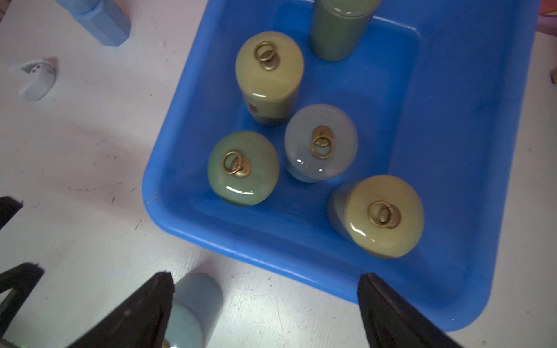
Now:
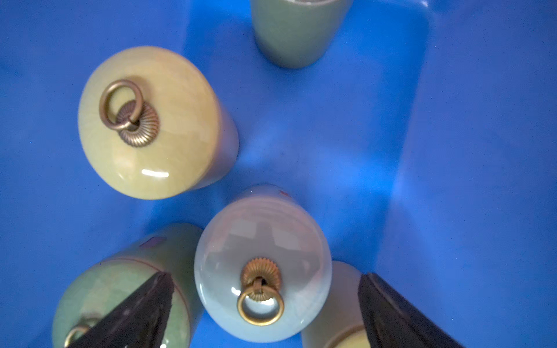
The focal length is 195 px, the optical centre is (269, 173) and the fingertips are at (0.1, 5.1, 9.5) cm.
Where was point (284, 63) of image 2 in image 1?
[326, 57]
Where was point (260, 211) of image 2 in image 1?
[323, 108]
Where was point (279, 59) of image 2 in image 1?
[323, 54]
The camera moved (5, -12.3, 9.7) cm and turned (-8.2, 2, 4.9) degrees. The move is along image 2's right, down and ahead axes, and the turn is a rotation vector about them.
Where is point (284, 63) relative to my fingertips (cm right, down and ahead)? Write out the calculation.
Same point in image 1: (326, 57)
Lens distortion: small, but non-square pixels can throw off triangulation
Depth: about 18.7 cm
Right of the camera: about 1.5 cm
Down from the camera: about -9.8 cm
Offset = (right, down, depth) - fingertips = (1.5, -9.8, 18.7) - (0.1, 5.1, 9.5) = (1.4, -14.9, 9.2) cm
Would the fingertips close on that exact spot? no
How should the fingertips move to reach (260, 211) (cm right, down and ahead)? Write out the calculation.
Same point in image 1: (323, 108)
Lens distortion: small, but non-square pixels can throw off triangulation
Depth: about 10.9 cm
Right of the camera = (x - centre x) * depth / focal length = (260 - 269) * 10.9 / 195 = -0.5 cm
Down from the camera = (y - centre y) * depth / focal length = (211 - 173) * 10.9 / 195 = 2.1 cm
Offset = (right, down, depth) - fingertips = (-0.5, 2.1, 10.9) - (0.1, 5.1, 9.5) = (-0.6, -3.0, 1.4) cm
Would the fingertips close on that exact spot? no
